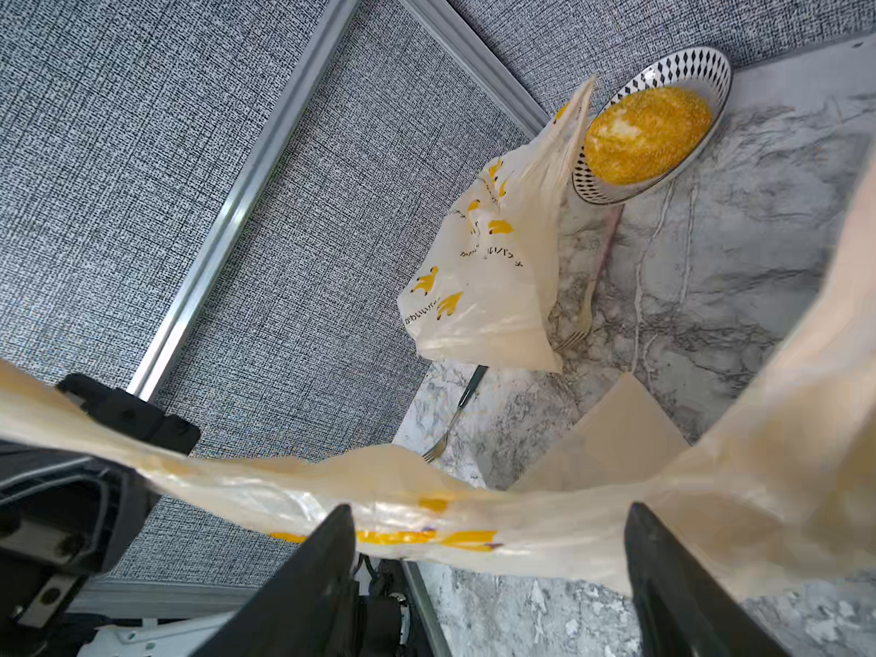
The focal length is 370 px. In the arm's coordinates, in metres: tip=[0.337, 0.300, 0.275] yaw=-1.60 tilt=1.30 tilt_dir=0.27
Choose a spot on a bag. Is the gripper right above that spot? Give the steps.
Bag: at (476, 302)
Spot straight below the gripper: (798, 608)
Gap right in the image ~ -0.173 m
Gap up in the image ~ 0.279 m
Image right, in the arm's axes = (cos(yaw), sin(yaw)) = (cos(-1.60), sin(-1.60)) = (-0.029, -1.000)
Image up, in the arm's axes = (-sin(yaw), cos(yaw)) = (1.000, -0.029)
Move = gap right * image right + gap up * image up = -0.173 * (-0.029, -1.000) + 0.279 * (1.000, -0.029) = (0.284, 0.165) m
Goal = tip + move = (0.337, 0.300) + (0.284, 0.165) = (0.621, 0.465) m
Distance to move = sqrt(0.284**2 + 0.165**2) = 0.328 m
Lined up (within 0.02 m)? 0.328 >= 0.02, so no
